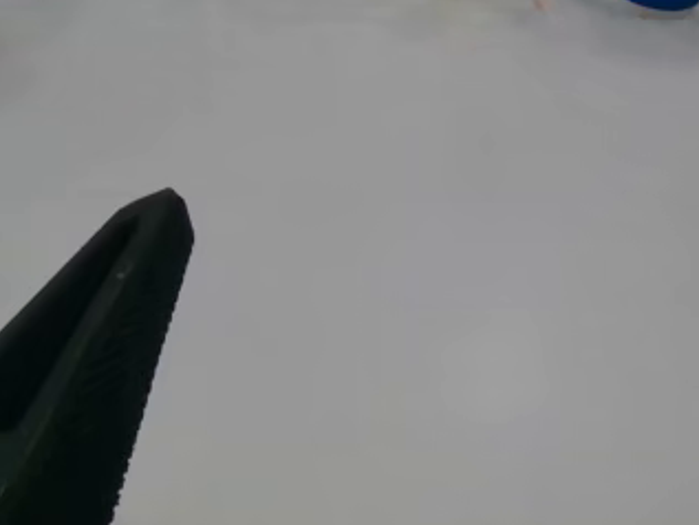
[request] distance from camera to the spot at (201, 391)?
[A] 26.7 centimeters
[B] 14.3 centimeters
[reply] [A] 26.7 centimeters
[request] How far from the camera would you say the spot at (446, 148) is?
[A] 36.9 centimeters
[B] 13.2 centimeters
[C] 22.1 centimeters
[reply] [A] 36.9 centimeters
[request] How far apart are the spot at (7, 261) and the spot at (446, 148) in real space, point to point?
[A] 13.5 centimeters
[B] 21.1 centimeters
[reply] [B] 21.1 centimeters
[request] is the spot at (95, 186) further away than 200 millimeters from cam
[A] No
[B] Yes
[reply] [B] Yes
